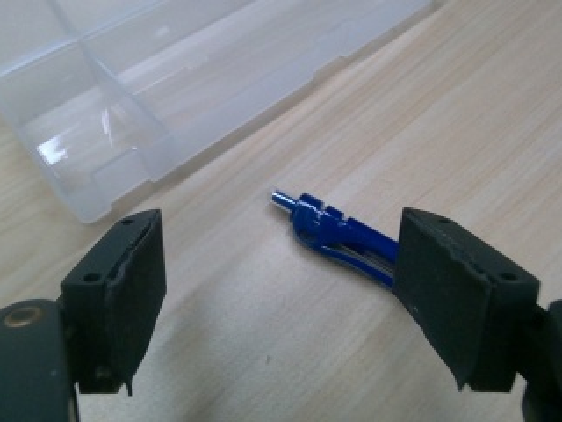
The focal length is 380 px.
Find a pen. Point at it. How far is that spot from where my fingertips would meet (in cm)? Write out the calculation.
Where the fingertips would meet: pixel (276, 236), depth: about 11.4 cm
Pen: pixel (338, 232), depth: about 12.7 cm
Ahead = object depth - fingertip depth = 12.7 - 11.4 = 1.3 cm
Right of the fingertips: about 2.2 cm
Down from the fingertips: about 0.0 cm
Distance = sqrt(ahead^2 + right^2 + down^2) = sqrt(1.3^2 + 2.2^2 + 0.0^2) = 2.6 cm
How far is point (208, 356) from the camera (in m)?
0.115
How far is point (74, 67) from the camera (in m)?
0.182
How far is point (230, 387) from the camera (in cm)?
11.1
